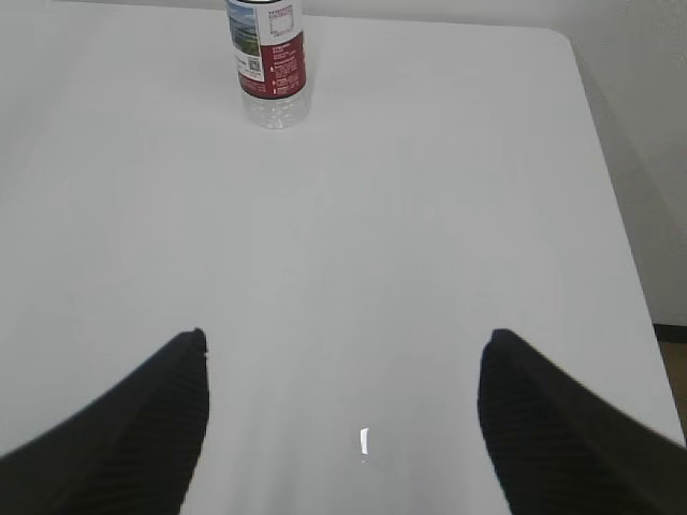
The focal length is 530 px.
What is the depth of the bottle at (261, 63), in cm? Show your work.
Actual size ≈ 5.7 cm
Edges: (237, 65), (304, 60)
Size in the image = √((304 − 237)² + (65 − 60)²) = 67 px
Depth = focal length × actual size ÷ size in the image = 530 × 5.7 ÷ 67 = 45.1 cm
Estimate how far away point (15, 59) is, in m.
0.551
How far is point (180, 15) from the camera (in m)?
0.606
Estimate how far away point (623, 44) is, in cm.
61.8
